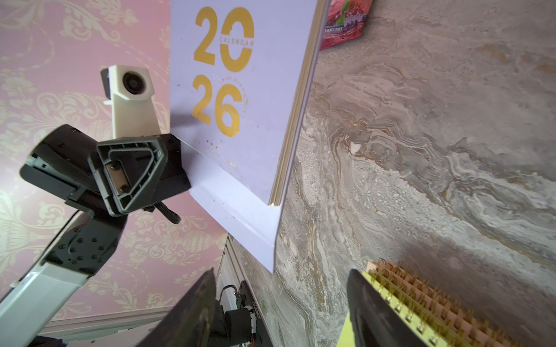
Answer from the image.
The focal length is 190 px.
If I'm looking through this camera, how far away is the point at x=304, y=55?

10.6 cm

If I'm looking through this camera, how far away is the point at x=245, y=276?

55.7 cm

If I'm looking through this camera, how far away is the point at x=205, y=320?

8.6 cm

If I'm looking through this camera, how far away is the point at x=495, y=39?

19.2 cm

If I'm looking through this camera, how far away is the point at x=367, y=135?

29.7 cm

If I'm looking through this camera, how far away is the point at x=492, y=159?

17.9 cm

